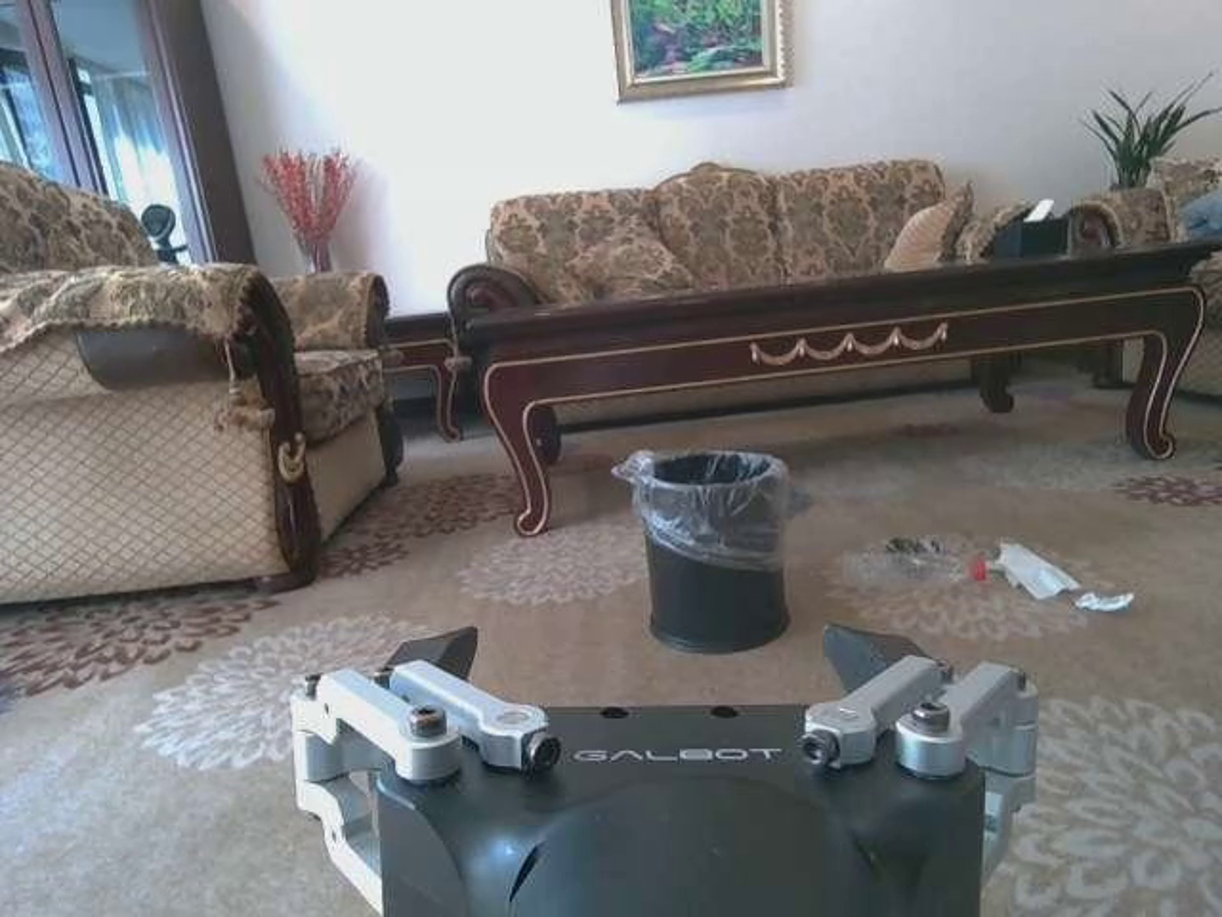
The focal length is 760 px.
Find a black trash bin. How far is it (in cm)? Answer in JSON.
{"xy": [711, 507], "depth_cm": 108.1}
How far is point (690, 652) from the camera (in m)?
1.155
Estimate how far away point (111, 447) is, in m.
1.473
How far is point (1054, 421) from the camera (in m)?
2.292
